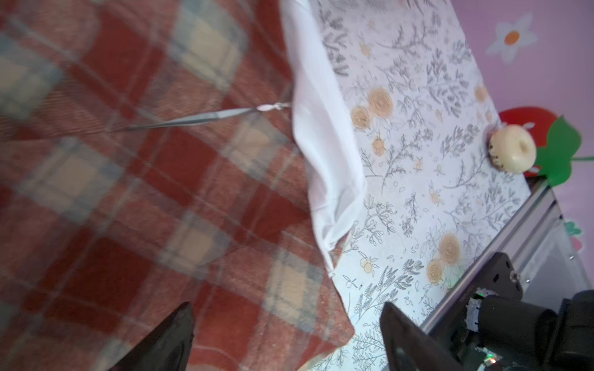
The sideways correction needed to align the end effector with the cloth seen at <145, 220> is 4.0 inches to the left.
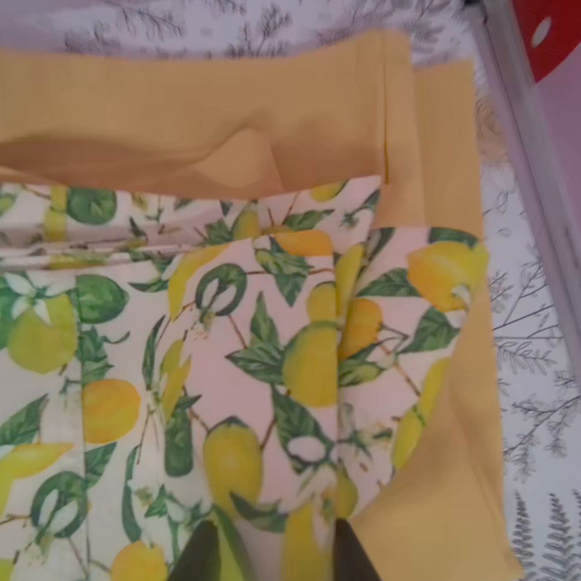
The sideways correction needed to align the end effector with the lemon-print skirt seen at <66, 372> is 2.7 inches to the left.
